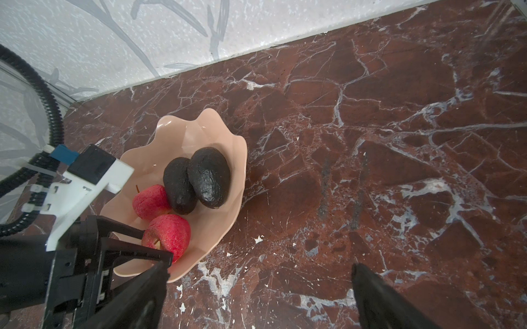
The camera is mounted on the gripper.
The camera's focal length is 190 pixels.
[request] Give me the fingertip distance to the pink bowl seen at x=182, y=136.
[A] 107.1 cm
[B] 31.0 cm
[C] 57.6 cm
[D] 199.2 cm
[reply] B
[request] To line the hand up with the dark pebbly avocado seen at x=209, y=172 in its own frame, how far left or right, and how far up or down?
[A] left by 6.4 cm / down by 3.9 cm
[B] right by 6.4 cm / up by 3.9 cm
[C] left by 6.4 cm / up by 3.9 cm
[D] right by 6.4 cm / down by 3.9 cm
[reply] A
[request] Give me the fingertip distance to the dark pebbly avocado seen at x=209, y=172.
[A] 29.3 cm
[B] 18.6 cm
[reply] B
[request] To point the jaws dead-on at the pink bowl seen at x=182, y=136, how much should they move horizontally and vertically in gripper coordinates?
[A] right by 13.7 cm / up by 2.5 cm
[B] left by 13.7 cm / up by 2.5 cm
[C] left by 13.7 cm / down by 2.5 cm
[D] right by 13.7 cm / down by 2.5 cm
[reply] C
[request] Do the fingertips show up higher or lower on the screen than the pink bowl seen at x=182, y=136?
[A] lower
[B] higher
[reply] A
